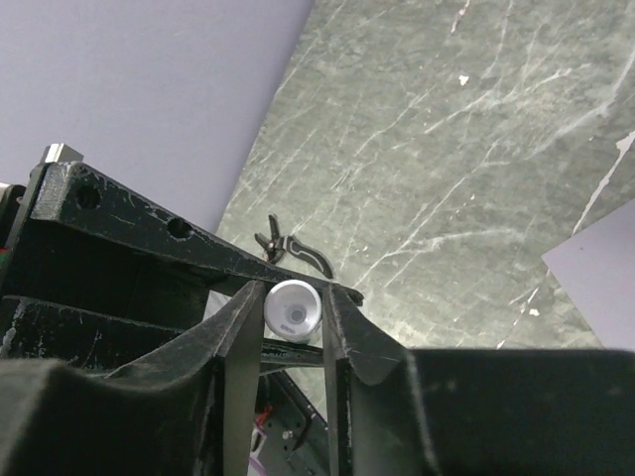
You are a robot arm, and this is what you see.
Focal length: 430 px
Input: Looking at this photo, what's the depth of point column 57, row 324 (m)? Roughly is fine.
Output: 0.13 meters
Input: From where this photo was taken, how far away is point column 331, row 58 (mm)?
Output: 632 millimeters
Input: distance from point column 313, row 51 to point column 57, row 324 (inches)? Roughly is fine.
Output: 25 inches
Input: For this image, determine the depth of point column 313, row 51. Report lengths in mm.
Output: 663 millimeters
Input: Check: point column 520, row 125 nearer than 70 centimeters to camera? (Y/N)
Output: Y
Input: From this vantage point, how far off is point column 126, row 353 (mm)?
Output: 141 millimeters
